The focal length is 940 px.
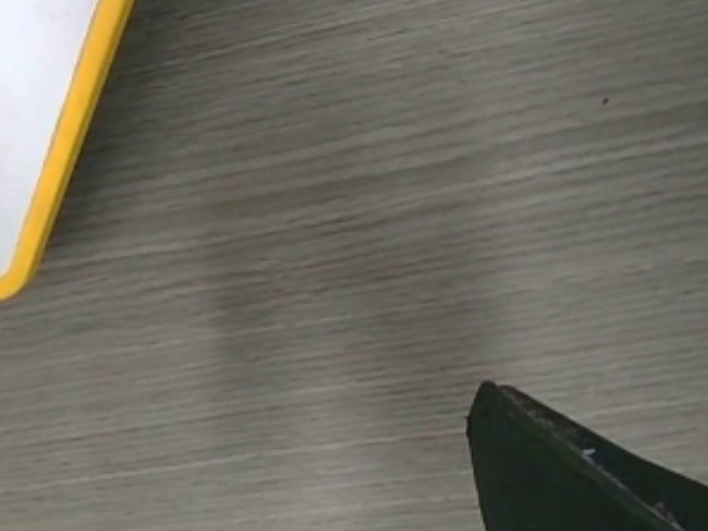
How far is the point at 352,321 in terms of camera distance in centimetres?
26.9

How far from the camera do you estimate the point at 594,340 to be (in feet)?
0.869

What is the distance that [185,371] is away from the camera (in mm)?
272

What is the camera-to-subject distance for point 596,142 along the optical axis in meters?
0.266

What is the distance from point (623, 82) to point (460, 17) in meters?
0.047

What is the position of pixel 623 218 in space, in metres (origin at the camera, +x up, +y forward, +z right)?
(0.012, 0.265, 0.071)

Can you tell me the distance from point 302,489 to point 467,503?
46mm

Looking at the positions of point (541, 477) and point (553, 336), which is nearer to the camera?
point (541, 477)

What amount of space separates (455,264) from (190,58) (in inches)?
3.83

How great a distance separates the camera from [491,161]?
10.52 inches

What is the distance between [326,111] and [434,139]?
0.031m

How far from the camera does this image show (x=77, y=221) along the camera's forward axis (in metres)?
0.275

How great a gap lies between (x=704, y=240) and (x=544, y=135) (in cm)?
5.0

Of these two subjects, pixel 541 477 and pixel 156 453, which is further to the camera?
pixel 156 453

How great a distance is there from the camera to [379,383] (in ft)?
0.881

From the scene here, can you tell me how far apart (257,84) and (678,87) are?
114 mm

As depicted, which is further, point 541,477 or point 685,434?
point 685,434

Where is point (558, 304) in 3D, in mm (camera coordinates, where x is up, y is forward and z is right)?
(-11, 266, 55)

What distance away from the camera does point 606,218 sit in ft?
0.869

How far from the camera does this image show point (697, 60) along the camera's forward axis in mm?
264

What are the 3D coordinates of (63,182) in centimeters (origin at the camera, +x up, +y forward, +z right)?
(2.0, 22.3, -7.1)
